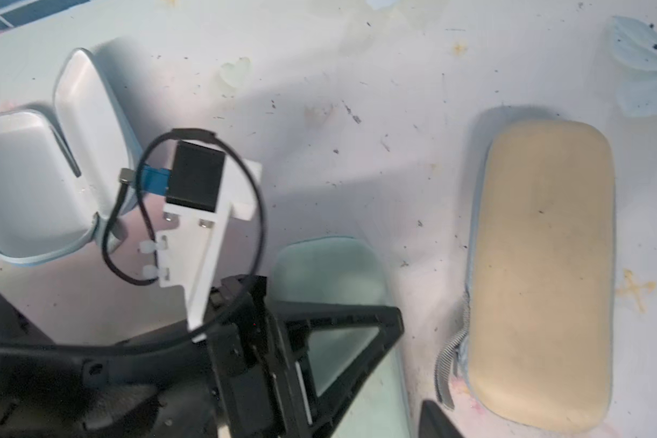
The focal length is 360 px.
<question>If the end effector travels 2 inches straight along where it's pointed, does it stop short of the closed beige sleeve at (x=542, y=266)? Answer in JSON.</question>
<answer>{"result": true}</answer>
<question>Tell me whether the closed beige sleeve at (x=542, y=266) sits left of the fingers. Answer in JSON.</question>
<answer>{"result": false}</answer>
